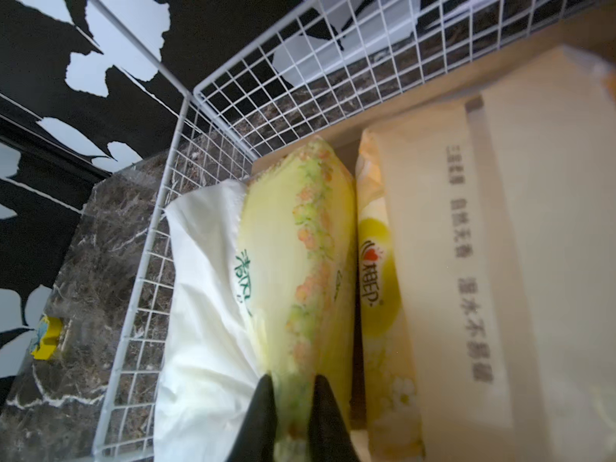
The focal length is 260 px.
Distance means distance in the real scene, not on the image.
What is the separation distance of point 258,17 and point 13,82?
35.7cm

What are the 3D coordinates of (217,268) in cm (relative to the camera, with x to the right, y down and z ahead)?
(-3.7, 1.5, 10.4)

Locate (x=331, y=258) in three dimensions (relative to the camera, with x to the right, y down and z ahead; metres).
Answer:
(0.008, 0.009, 0.092)

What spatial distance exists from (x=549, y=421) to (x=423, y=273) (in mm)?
34

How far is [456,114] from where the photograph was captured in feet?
0.296

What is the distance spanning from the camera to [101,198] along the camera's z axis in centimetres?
42.9

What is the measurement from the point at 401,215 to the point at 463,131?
0.102ft

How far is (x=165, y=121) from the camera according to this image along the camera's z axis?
35.9 centimetres

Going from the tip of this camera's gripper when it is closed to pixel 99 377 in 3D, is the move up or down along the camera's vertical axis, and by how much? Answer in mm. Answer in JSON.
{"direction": "down", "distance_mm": 90}

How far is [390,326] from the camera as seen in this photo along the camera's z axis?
9.3cm

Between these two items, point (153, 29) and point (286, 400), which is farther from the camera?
point (153, 29)

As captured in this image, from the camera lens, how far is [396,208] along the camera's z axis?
8.6 cm

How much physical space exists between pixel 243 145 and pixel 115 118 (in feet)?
0.931

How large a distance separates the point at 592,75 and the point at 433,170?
1.69 inches

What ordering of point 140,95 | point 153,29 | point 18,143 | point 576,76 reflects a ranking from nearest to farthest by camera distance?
point 576,76
point 153,29
point 140,95
point 18,143

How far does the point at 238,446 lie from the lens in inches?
2.33

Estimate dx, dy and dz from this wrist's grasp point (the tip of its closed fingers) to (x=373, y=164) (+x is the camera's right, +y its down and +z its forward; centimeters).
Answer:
(3.3, -7.9, 1.8)

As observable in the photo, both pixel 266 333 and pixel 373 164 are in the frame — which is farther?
pixel 373 164

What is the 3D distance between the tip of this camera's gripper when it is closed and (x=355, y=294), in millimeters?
41

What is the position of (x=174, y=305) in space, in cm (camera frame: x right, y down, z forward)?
(-5.8, 3.0, 10.7)

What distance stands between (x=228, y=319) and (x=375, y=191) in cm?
7.6

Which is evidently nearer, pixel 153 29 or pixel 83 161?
pixel 153 29

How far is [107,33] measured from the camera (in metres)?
0.255

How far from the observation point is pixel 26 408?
0.308 metres

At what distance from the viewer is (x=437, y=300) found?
67 mm

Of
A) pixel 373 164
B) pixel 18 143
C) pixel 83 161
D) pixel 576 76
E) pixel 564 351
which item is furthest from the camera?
pixel 83 161

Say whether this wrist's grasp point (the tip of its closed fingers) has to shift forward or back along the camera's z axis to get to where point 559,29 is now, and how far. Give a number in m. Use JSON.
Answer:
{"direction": "forward", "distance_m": 0.047}
